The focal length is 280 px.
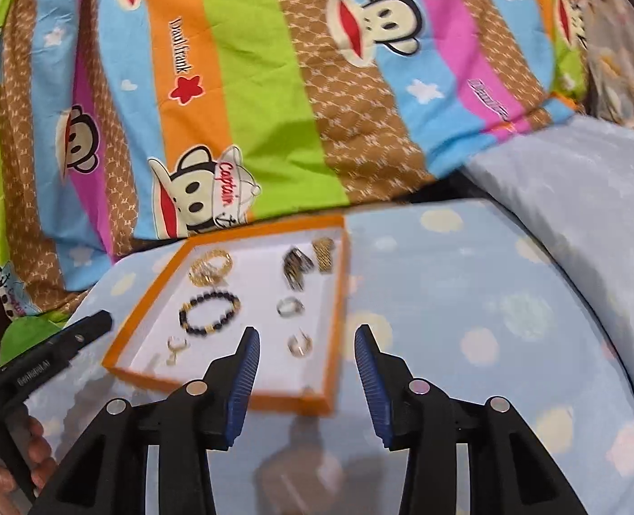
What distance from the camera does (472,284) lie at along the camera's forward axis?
0.707 ft

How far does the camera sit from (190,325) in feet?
0.831

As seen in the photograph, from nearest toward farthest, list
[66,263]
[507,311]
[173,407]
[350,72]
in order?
1. [173,407]
2. [507,311]
3. [350,72]
4. [66,263]

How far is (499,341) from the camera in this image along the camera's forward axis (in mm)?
166

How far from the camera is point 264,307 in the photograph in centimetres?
25.5

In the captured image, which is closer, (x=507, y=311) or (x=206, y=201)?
(x=507, y=311)

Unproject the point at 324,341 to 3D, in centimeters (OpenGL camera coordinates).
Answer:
(0.6, -6.5, -20.9)

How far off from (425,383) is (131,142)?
60.9 cm

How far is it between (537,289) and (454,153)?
9.74 inches

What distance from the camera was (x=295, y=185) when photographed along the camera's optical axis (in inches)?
17.88

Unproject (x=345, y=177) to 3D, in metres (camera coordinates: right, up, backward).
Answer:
(0.046, 0.129, -0.436)

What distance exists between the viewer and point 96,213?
518 mm

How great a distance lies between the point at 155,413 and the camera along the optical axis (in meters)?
0.064

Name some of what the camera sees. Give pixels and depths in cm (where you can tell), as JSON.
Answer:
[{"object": "dark bead bracelet", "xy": [210, 312]}, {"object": "ring", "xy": [289, 306]}, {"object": "watch", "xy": [305, 260], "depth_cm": 28.1}, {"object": "gold bracelet", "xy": [210, 267]}, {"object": "orange-rimmed white tray", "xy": [332, 323]}, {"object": "pale blue pillow", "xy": [576, 197]}]

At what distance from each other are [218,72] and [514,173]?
0.523 metres

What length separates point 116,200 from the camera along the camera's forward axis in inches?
20.09

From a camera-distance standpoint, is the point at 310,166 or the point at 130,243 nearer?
the point at 310,166

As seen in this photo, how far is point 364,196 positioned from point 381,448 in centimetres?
35.9
